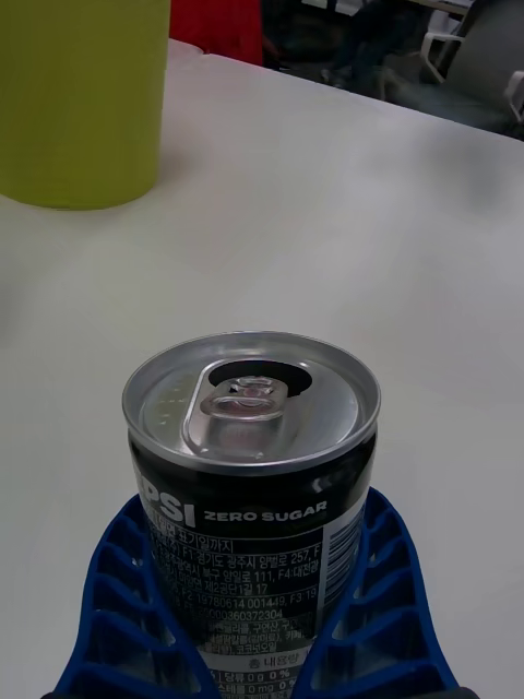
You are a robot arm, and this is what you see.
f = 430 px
### Given the spot at pixel (153, 129) and the spot at pixel (150, 295), return the one farther from the camera.
spot at pixel (153, 129)

### Given the spot at pixel (441, 19) and the spot at pixel (207, 192), return the one farther from the camera.
spot at pixel (441, 19)

### Given the spot at pixel (63, 457) and the spot at pixel (453, 111), return the one farther from the camera.
spot at pixel (453, 111)

### Estimate depth: the spot at pixel (508, 18). Use centimetres. Just the number.
203.2

### how far is it the spot at pixel (441, 19) to the spot at pixel (508, 18)
Use centimetres. Just the number.
63.7

